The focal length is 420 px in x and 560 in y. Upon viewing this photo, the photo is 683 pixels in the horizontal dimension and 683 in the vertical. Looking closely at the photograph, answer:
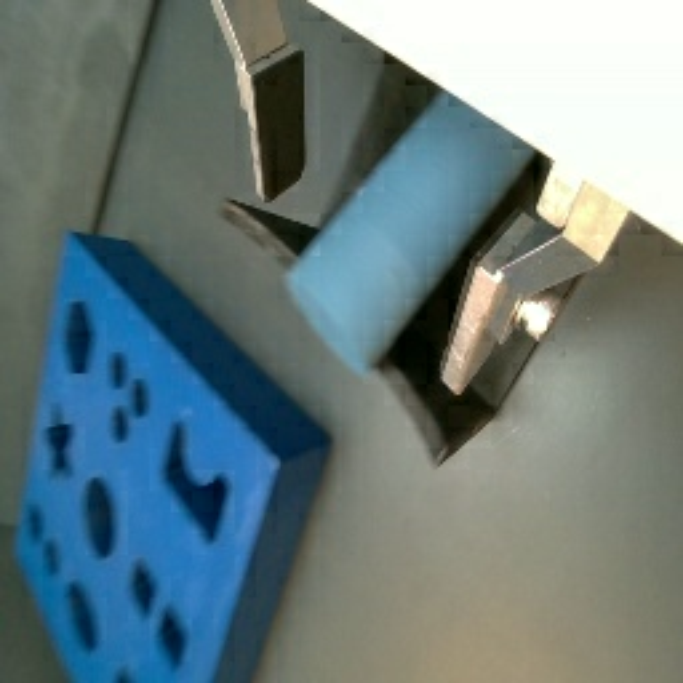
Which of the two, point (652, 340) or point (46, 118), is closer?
point (652, 340)

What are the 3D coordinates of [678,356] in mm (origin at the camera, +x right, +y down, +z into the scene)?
(130, 3, 156)

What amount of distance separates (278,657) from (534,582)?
166mm

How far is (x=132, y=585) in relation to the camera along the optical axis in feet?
0.889

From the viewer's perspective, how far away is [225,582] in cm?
22.1

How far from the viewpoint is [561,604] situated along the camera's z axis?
17.9 cm

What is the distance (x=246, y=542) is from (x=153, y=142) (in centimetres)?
24.7

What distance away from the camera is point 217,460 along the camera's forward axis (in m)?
0.222

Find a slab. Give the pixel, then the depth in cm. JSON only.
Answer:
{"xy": [150, 468], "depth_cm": 25.5}

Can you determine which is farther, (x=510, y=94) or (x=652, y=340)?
(x=652, y=340)

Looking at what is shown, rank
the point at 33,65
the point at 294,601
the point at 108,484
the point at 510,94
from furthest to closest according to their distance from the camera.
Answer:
the point at 33,65 > the point at 108,484 > the point at 294,601 > the point at 510,94

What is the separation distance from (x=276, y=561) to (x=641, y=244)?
212 millimetres

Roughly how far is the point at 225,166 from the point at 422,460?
0.194 m

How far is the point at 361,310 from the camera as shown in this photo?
13.7cm

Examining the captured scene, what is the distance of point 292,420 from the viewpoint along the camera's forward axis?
0.237 m

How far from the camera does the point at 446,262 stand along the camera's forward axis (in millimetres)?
148

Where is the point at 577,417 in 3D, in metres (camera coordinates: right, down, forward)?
(0.103, 0.023, 0.174)

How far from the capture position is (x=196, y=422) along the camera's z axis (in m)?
0.231
